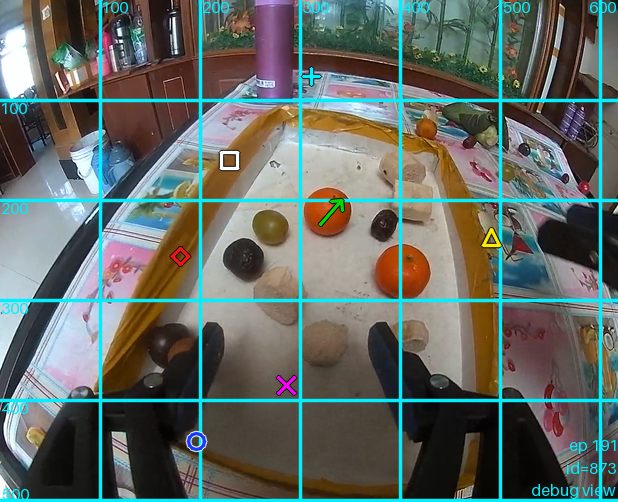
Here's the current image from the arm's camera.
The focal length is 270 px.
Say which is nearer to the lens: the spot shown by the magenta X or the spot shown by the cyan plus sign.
The spot shown by the magenta X.
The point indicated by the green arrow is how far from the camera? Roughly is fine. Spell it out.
Nineteen centimetres.
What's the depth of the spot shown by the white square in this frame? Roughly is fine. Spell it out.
Nineteen centimetres.
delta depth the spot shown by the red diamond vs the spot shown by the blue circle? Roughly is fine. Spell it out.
Four centimetres.
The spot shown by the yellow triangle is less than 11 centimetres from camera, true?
Nope.
